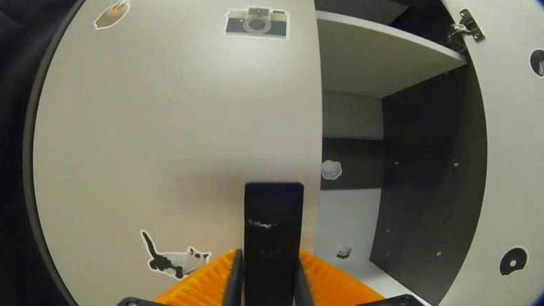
The depth of the surface at column 437, row 49 is 20.2cm.
Of the surface at column 376, row 102 and the surface at column 125, row 80, the one nearer the lens is the surface at column 125, row 80.
The Euclidean distance from the surface at column 376, row 102 to the surface at column 163, row 50 measures 44.7cm.
